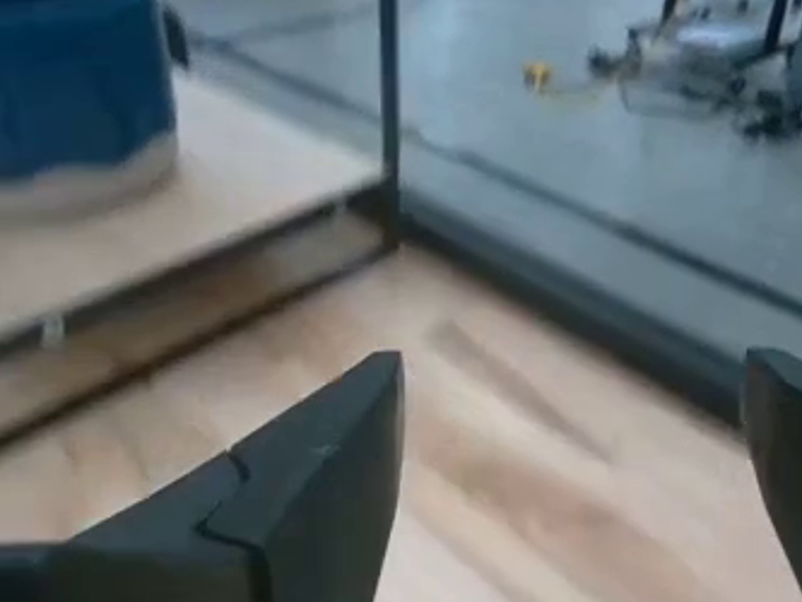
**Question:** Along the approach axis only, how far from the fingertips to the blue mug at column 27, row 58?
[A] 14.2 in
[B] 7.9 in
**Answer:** [B] 7.9 in

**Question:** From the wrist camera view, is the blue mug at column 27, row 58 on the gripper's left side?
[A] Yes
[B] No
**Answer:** [A] Yes

